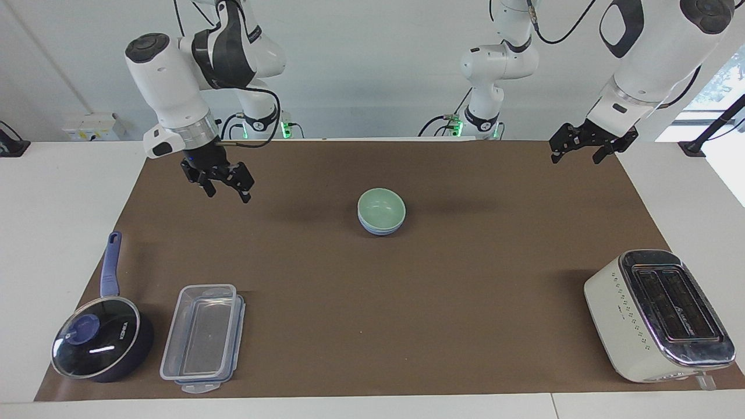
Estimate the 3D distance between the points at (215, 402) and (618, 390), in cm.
89.3
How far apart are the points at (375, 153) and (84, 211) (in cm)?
89.7
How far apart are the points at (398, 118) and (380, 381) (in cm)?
146.9
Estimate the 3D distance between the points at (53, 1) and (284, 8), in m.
0.901
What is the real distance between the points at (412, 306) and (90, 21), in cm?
172.9
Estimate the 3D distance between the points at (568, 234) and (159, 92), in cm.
105.7
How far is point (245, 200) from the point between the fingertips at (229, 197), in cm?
5.0
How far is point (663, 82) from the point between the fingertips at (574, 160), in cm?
25.4
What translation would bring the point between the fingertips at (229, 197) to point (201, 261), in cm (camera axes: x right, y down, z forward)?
-14.2, 16.8, 16.5
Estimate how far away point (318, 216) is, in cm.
105.8
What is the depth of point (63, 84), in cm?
168.9
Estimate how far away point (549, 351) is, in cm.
84.4
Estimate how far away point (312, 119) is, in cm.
194.8
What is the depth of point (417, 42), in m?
1.615
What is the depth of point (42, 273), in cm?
93.3
